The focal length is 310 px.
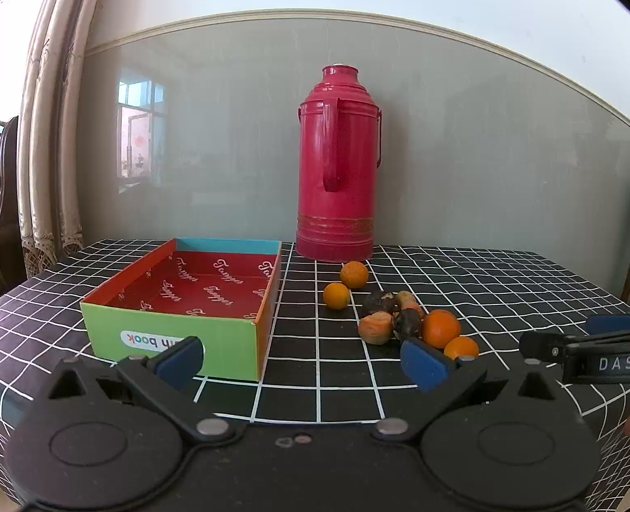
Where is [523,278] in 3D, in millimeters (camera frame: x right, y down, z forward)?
(404, 39, 489)

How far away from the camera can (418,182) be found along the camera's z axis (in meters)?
0.647

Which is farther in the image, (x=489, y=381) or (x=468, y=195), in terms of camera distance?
(x=468, y=195)

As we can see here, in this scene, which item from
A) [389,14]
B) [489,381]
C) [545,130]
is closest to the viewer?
[489,381]

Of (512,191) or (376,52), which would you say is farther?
(512,191)

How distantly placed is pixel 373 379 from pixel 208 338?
0.138 metres

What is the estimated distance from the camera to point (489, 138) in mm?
620

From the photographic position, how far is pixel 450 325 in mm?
270

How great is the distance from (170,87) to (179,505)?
2.503 ft

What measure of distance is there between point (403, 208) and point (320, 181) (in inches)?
9.67

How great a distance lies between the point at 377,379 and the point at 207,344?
0.141 meters

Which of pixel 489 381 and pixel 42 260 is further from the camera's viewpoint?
pixel 42 260

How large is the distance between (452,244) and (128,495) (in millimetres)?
749

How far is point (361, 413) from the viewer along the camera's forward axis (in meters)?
0.199

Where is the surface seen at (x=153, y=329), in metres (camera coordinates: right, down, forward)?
(-0.125, 0.056, 0.208)

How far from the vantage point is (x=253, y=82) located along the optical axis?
0.584 metres

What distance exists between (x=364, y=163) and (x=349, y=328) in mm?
306

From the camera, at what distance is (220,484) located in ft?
0.133

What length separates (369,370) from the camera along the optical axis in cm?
24.9

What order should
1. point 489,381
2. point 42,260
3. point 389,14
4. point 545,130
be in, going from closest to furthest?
point 489,381 < point 42,260 < point 389,14 < point 545,130

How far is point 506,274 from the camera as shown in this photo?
1.667ft

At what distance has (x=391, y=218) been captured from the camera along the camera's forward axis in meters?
0.667

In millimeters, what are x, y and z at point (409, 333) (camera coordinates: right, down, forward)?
(89, 72, 270)
